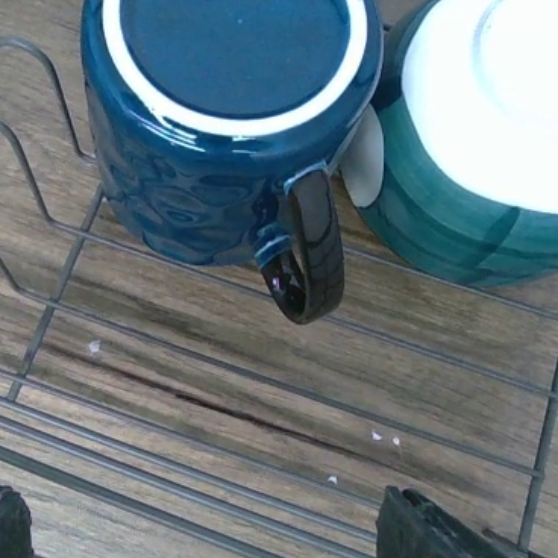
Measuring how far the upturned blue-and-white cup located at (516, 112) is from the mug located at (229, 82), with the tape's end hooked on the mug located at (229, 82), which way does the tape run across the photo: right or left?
right

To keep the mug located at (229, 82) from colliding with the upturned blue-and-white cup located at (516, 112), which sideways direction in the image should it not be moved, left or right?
right

